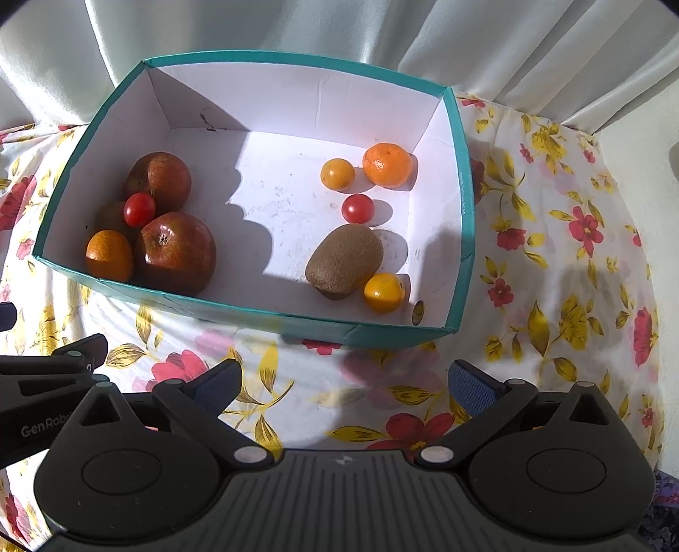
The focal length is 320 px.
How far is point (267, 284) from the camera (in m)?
0.265
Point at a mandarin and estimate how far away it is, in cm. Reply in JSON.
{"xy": [387, 164], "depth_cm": 27.6}
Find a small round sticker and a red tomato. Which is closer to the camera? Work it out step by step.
Small round sticker: pixel (419, 312), depth ≈ 23.1 cm
Red tomato: pixel (357, 208), depth ≈ 27.1 cm
Comparison: 23.1 < 27.1
Closer to the camera: small round sticker
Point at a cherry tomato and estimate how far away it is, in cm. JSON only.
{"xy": [139, 209], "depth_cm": 20.3}
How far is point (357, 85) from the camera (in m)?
0.233
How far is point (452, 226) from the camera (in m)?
0.206
